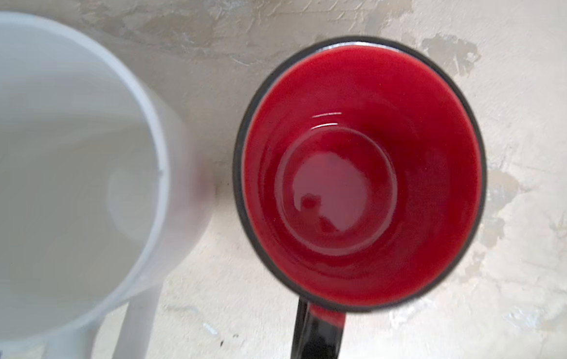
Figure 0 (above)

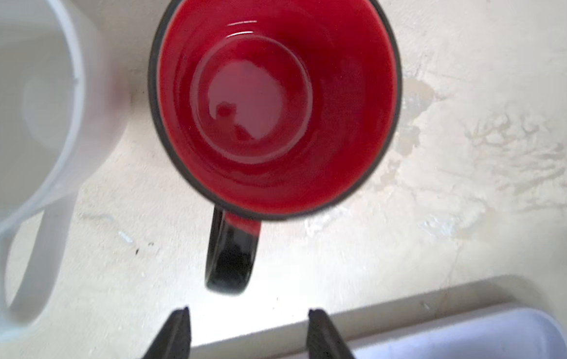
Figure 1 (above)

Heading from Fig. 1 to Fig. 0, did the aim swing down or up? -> Up.
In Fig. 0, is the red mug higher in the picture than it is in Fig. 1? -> No.
